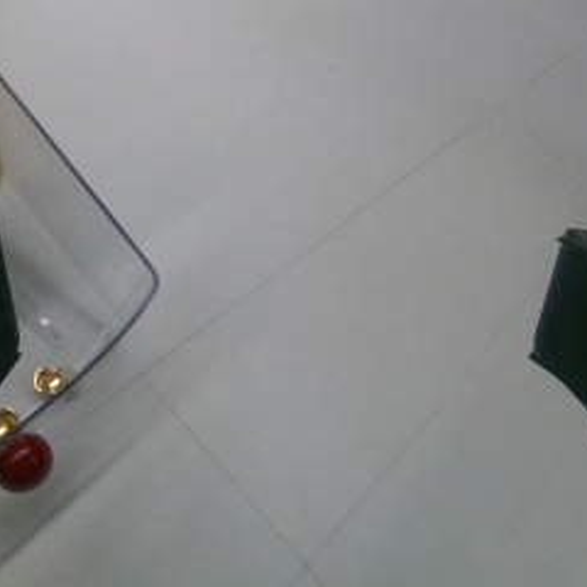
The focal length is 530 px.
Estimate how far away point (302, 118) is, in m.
0.302
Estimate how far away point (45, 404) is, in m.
0.191
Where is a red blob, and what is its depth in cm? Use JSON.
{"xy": [20, 465], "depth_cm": 15.2}
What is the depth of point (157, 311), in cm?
22.2
